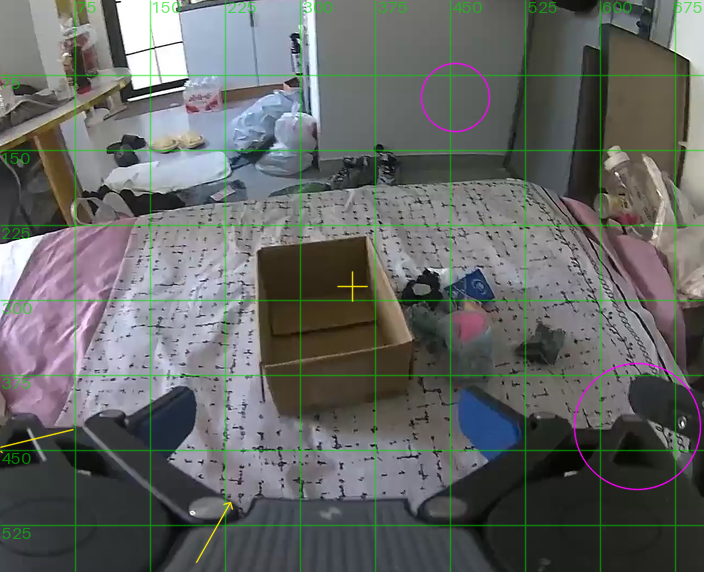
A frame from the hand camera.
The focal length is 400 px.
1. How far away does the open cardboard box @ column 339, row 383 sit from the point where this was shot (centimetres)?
41.3 cm.
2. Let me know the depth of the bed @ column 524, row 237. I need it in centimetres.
68.8 cm.
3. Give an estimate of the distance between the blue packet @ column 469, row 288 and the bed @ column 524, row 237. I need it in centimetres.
20.7 cm.
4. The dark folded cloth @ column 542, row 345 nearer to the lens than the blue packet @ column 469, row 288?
Yep.
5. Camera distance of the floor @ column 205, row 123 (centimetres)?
223.3 cm.
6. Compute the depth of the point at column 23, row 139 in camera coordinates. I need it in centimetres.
58.4 cm.
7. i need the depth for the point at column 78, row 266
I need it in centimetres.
65.1 cm.
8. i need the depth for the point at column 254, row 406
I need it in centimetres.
45.1 cm.
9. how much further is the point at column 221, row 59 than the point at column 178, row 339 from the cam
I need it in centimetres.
178.7 cm.
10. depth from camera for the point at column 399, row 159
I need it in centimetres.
174.0 cm.
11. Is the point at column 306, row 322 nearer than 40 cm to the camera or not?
Nope.
